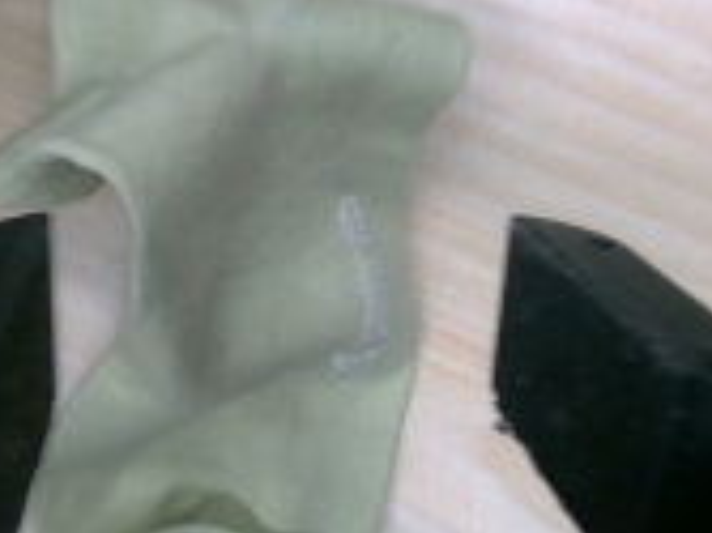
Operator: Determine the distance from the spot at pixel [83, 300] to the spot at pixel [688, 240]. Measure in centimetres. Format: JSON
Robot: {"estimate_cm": 12.3}
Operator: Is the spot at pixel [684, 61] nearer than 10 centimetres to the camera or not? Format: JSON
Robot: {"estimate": false}
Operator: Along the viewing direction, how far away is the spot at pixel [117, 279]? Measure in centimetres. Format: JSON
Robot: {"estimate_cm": 18.9}
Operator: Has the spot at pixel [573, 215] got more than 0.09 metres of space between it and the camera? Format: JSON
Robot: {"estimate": true}
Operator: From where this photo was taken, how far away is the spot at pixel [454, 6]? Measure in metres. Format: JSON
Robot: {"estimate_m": 0.188}
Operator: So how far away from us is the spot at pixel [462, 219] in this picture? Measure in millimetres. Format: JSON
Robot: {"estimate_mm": 193}
